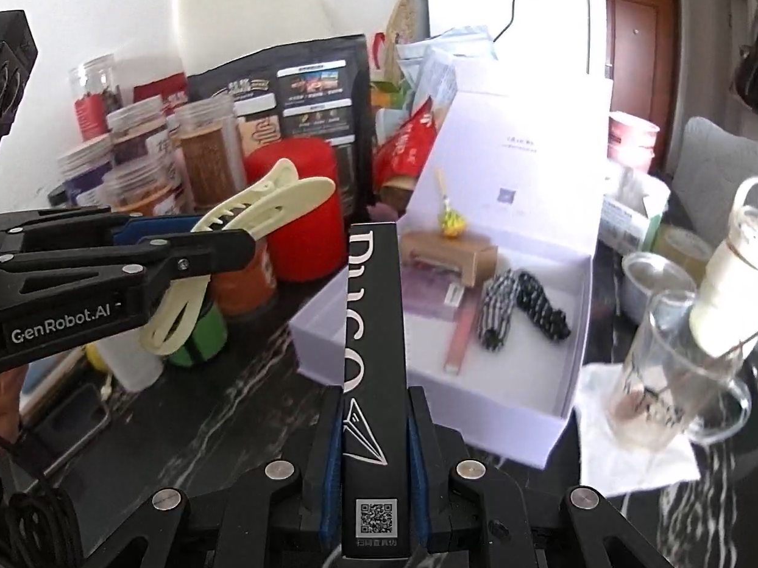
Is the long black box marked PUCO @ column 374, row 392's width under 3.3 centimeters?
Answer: Yes.
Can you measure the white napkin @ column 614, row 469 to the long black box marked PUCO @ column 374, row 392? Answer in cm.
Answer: 23.6 centimeters.
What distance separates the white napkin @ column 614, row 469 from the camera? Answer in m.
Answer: 0.218 meters.
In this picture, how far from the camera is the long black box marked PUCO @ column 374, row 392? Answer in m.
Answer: 0.104 meters.
